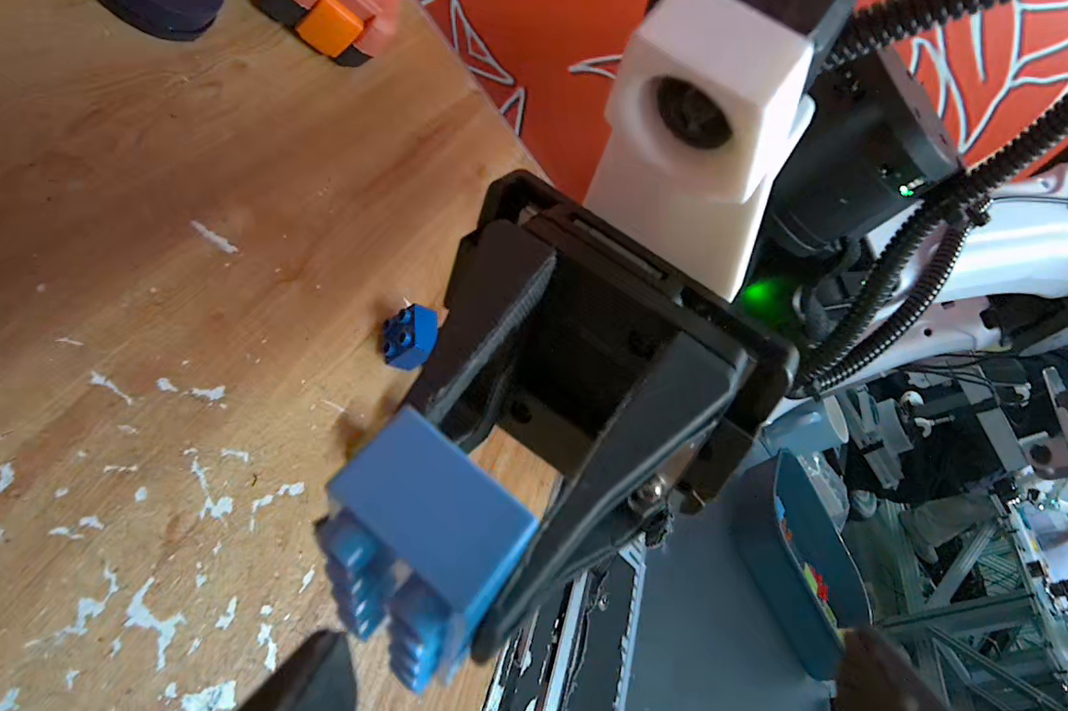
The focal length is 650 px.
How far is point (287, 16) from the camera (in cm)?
48.6
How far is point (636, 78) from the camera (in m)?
0.155
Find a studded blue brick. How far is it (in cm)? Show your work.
Position in the image: (422, 538)
Edges: (333, 479), (484, 612)
Size in the image = √((484 - 333)² + (612 - 479)²) = 201 px
True size ≈ 3.7 cm
Distance = focal length × true size / size in the image = 650 × 3.7 / 201 = 12.0 cm
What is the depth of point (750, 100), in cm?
14.2
